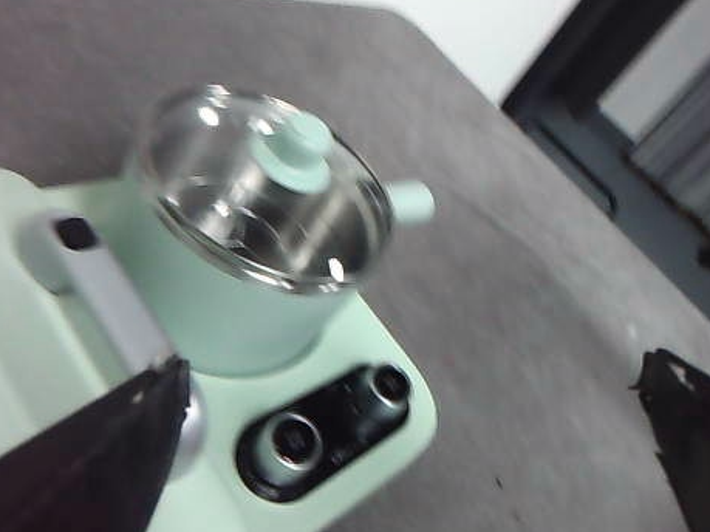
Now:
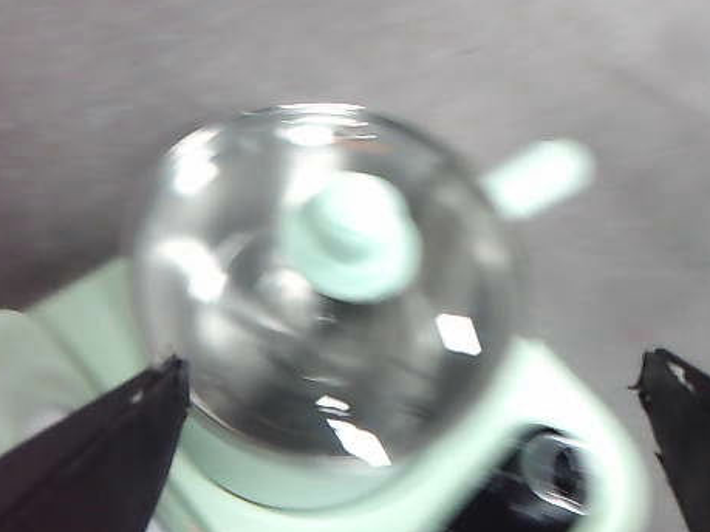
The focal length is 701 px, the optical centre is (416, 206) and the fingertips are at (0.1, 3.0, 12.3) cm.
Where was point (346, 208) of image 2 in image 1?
[303, 128]
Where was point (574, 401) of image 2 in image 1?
[400, 355]
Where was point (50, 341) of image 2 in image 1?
[44, 206]
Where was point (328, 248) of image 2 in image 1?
[282, 156]
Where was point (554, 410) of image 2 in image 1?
[384, 357]
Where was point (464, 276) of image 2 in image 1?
[352, 219]
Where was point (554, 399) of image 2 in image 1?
[386, 351]
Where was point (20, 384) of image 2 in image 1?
[21, 215]
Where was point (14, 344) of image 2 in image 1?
[19, 192]
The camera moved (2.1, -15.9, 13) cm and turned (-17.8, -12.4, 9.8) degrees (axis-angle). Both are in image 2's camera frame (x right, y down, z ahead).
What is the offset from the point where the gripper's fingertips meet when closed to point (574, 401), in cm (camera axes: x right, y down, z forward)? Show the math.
In image 1: (400, 355)
Lens distortion: small
Corrected for the turn = (400, 355) rotated by (17.8, 12.4, -9.8) degrees = (560, 123)
Parallax in y = 123 − 401 = -278 px
Pixels from centre = 123 − 206 = -83 px
Depth = (focal length × move down − pixels from centre × move ahead) ÷ parallax = (701 × (-15.9) − (-83) × 13) ÷ (-278) = (-11145.9 − (-1079)) ÷ (-278) = -10066.9 ÷ (-278) = 36.2 cm
Right of the camera = (x − centre x) × depth ÷ focal length = (574 − 416) × 36.2 ÷ 701 = 8.2 cm
Down from the camera = (y − centre y) × depth ÷ focal length = (401 − 206) × 36.2 ÷ 701 = 10.1 cm
Offset = (right, down, depth) − fingertips = (8.2, 10.1, 36.2) − (0.1, 3.0, 12.3) = (8.1, 7.1, 23.9) cm
Is that point where the fingertips would close? no
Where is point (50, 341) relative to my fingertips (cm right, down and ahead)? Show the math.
In image 1: (44, 206)
Lens distortion: small
Corrected for the turn = (44, 206) rotated by (17.8, 12.4, -9.8) degrees = (199, 40)
Parallax in y = 40 − 341 = -301 px
Pixels from centre = 40 − 206 = -166 px
Depth = (focal length × move down − pixels from centre × move ahead) ÷ parallax = (701 × (-15.9) − (-166) × 13) ÷ (-301) = (-11145.9 − (-2158)) ÷ (-301) = -8987.9 ÷ (-301) = 29.9 cm
Right of the camera = (x − centre x) × depth ÷ focal length = (50 − 416) × 29.9 ÷ 701 = -15.6 cm
Down from the camera = (y − centre y) × depth ÷ focal length = (341 − 206) × 29.9 ÷ 701 = 5.8 cm
Offset = (right, down, depth) − fingertips = (-15.6, 5.8, 29.9) − (0.1, 3.0, 12.3) = (-15.7, 2.8, 17.6) cm
Is that point where the fingertips would close? no
